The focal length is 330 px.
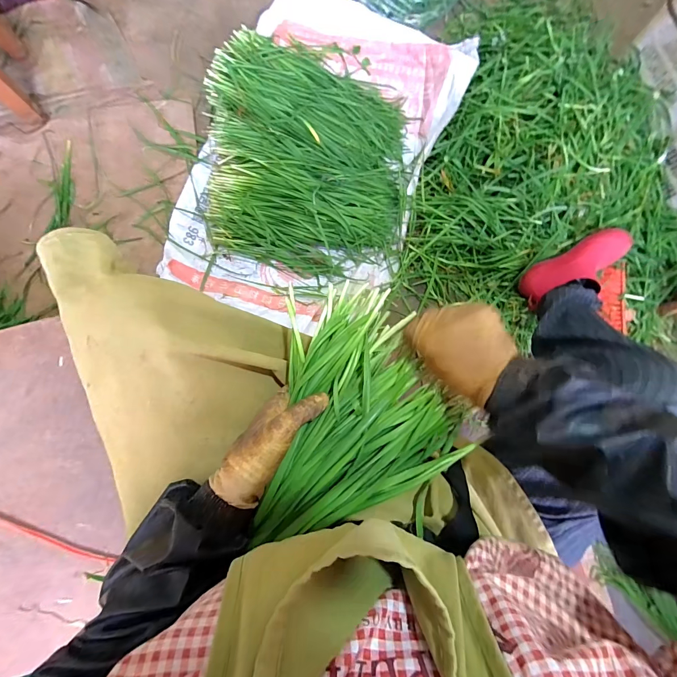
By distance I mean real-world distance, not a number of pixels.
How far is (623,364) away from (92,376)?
0.62 meters

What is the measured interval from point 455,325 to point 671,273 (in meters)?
0.92

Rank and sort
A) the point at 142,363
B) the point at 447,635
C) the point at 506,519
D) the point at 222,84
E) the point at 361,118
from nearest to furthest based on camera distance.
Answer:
1. the point at 447,635
2. the point at 142,363
3. the point at 506,519
4. the point at 222,84
5. the point at 361,118

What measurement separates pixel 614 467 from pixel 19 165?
1.21 metres

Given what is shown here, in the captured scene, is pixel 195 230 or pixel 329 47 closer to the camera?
pixel 195 230

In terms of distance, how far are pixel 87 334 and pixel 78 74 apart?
94.4 centimetres

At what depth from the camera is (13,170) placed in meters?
0.79

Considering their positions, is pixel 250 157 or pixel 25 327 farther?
pixel 250 157

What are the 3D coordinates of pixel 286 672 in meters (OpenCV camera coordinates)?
(-0.024, 0.151, 0.150)

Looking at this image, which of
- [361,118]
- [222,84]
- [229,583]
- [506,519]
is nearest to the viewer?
[229,583]

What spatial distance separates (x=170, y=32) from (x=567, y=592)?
132.0cm

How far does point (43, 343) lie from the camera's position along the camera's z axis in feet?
1.37

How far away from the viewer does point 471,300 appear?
0.81 m

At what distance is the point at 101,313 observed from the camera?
0.28 m

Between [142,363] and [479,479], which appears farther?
[479,479]

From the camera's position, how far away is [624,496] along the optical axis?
0.24 metres

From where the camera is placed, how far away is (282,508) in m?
0.31

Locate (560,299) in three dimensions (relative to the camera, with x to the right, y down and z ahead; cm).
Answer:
(43.2, -7.6, 64.7)

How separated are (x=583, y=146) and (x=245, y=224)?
0.74 metres

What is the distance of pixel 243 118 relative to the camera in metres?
0.75

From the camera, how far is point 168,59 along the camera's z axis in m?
0.85

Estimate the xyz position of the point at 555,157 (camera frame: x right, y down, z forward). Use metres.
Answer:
(0.458, -0.384, 0.702)

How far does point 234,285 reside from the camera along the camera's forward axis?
74.7 centimetres
